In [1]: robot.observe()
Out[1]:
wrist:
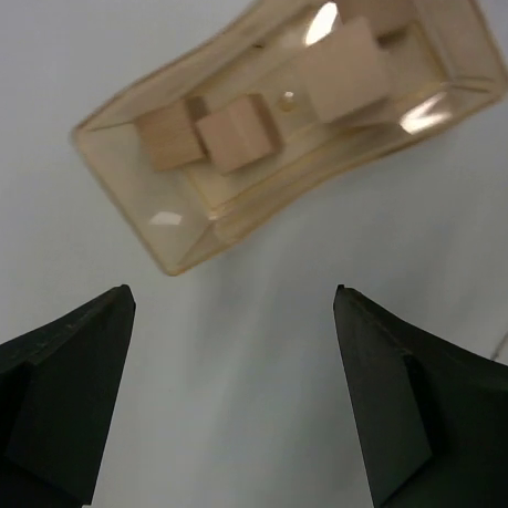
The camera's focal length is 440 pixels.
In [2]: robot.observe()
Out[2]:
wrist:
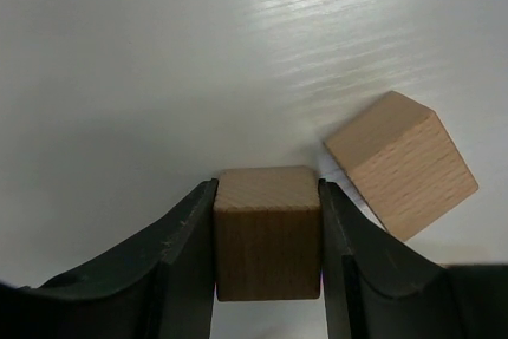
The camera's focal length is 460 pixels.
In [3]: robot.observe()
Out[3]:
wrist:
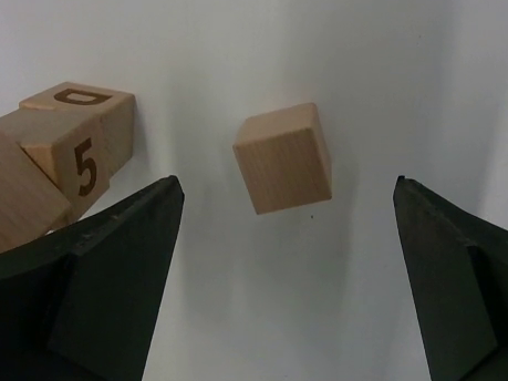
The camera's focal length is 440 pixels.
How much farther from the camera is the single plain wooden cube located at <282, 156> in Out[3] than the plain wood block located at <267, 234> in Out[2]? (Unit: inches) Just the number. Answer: 1.2
